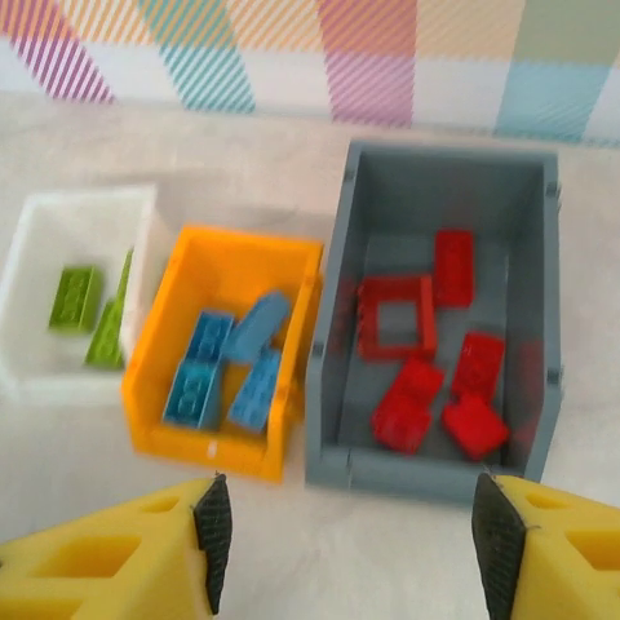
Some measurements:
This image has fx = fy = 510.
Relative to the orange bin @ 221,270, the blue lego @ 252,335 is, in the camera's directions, 34mm to the right, 55mm down and 38mm back.
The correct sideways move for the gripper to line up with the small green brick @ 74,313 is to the left.
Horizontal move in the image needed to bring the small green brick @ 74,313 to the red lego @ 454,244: right.
